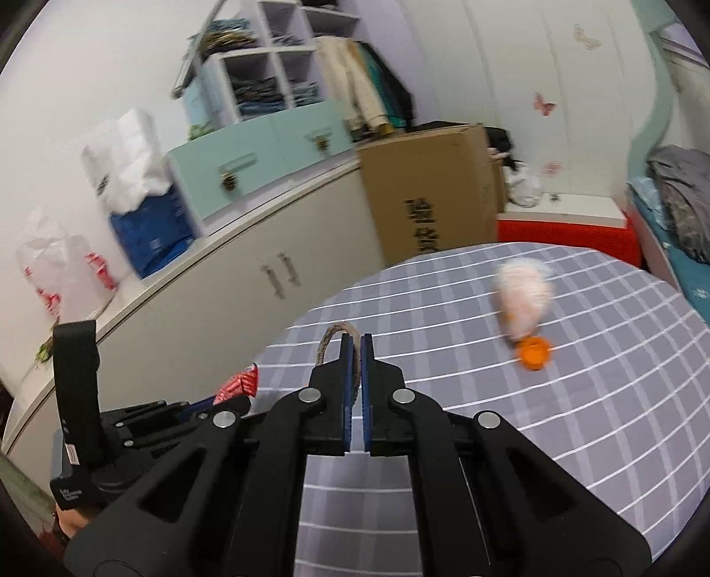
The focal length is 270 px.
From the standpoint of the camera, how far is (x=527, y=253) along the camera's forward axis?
1.068 ft

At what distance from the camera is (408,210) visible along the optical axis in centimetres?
100.7

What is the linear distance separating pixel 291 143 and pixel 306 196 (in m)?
0.232

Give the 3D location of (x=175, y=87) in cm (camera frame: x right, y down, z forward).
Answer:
(-56.6, -58.8, 56.0)

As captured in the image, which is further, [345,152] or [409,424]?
[345,152]

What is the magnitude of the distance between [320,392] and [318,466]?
0.148 m

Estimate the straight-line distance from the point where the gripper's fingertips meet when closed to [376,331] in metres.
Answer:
0.172

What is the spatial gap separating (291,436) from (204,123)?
1.101 meters

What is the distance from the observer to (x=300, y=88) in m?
0.941

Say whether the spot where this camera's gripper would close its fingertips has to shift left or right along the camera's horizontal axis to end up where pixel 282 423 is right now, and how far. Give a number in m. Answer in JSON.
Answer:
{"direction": "left", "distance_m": 0.021}

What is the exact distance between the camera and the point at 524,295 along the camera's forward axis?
0.199 m

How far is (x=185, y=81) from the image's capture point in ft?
1.890

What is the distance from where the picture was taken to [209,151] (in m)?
0.673

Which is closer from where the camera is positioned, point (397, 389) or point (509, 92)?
point (397, 389)

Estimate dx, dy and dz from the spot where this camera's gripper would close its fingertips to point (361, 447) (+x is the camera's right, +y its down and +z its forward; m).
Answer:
(0.003, 0.098, 0.053)

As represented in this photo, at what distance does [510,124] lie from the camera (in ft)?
3.625

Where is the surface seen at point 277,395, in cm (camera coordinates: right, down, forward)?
(-8.1, 12.3, 25.1)

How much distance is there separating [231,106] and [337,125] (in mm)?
472

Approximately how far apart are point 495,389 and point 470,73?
151.9cm

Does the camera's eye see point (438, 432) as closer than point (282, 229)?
Yes

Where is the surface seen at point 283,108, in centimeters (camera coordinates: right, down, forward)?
(-27.3, -62.3, 85.8)

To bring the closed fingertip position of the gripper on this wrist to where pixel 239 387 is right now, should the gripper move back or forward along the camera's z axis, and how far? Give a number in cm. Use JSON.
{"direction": "forward", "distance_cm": 7.3}

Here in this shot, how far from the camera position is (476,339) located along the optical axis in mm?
242

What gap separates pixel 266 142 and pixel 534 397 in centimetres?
96.0

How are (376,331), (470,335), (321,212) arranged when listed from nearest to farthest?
(470,335) → (376,331) → (321,212)

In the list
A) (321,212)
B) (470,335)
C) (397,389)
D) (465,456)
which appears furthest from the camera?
(321,212)

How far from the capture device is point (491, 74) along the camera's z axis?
0.994 meters
